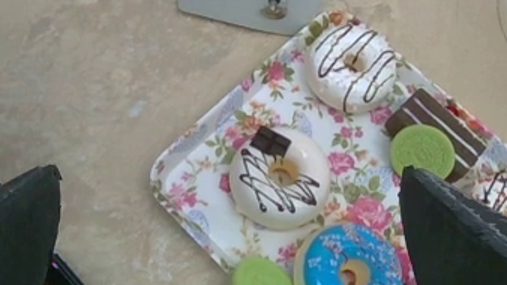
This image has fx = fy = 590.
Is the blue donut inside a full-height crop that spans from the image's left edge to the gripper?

no

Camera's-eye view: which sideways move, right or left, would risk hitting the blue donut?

right

